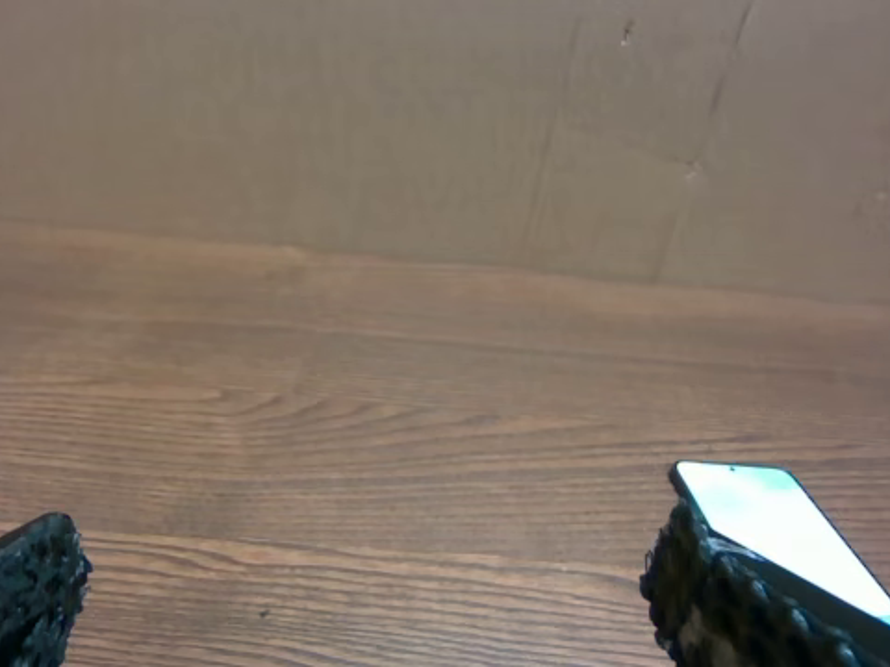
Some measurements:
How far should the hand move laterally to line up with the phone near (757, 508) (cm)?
Right 21.9 centimetres
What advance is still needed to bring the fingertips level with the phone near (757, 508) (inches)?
Approx. 7.6 inches
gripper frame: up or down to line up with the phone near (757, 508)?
Down
